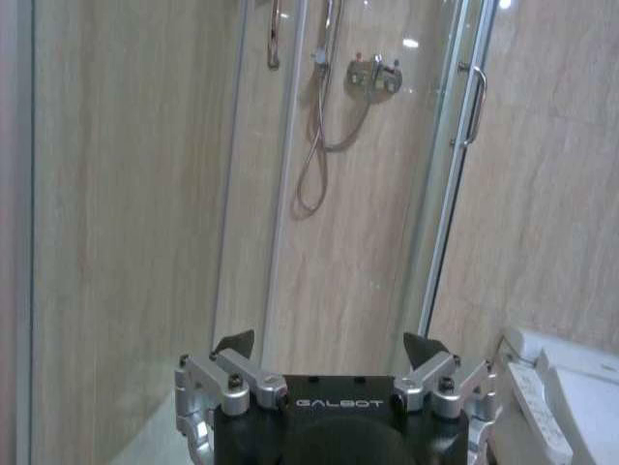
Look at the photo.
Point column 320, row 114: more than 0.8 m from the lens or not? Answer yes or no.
Yes
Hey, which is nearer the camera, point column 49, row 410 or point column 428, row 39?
Point column 49, row 410
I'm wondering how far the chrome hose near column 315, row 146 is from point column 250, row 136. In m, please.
About 0.28 m
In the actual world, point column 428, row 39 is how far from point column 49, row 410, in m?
About 1.41 m
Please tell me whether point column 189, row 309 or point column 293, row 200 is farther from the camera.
Point column 293, row 200
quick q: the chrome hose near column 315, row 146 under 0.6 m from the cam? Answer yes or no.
No
